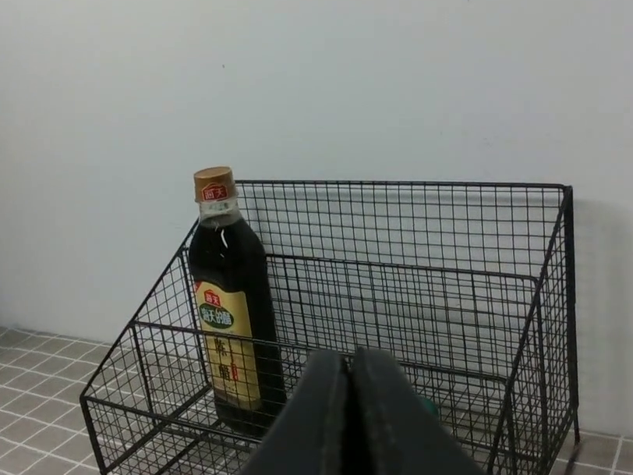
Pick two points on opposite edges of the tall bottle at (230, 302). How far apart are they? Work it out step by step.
True size ≈ 6.4 cm
Edge pixels: (197, 308), (270, 295)
Apparent size = sqrt((270 - 197)^2 + (308 - 295)^2) = 74 px
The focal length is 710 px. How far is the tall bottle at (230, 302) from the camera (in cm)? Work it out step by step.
Depth = focal length * true size / apparent size = 710 * 6.4 / 74 = 61.4 cm
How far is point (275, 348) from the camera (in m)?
0.62
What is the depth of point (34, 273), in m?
0.89
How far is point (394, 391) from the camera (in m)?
0.10
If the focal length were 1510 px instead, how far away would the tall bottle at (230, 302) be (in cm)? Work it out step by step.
Depth = focal length * true size / apparent size = 1510 * 6.4 / 74 = 130.6 cm
